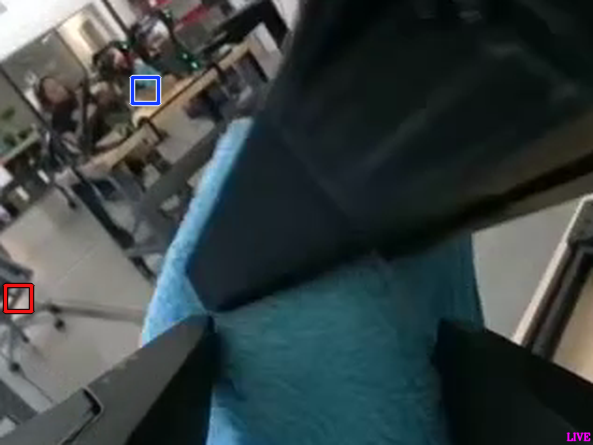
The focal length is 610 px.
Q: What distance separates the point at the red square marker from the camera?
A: Estimated at 3.77 metres.
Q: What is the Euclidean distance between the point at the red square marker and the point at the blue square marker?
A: About 1.55 metres, straight-line.
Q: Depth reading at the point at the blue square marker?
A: The depth is 3.56 metres.
